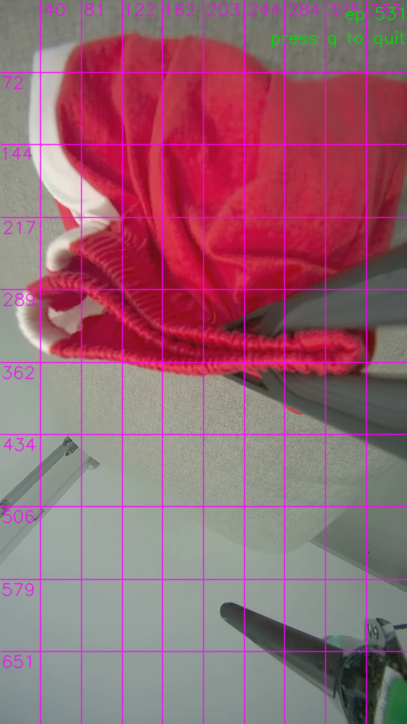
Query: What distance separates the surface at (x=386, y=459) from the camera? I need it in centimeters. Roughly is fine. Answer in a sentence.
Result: It's about 22 cm away.
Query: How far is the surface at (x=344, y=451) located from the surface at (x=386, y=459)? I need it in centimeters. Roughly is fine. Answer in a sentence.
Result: I get 3 cm.
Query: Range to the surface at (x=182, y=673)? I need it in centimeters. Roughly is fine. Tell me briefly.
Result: Depth: 61 cm.
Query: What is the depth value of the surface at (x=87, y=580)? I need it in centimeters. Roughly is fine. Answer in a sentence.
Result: Its depth is about 72 cm.
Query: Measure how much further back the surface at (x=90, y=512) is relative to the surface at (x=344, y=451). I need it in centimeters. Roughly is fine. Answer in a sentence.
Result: My estimate is 62 cm.
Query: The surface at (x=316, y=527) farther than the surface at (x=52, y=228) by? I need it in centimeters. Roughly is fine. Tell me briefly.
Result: About 10 cm.
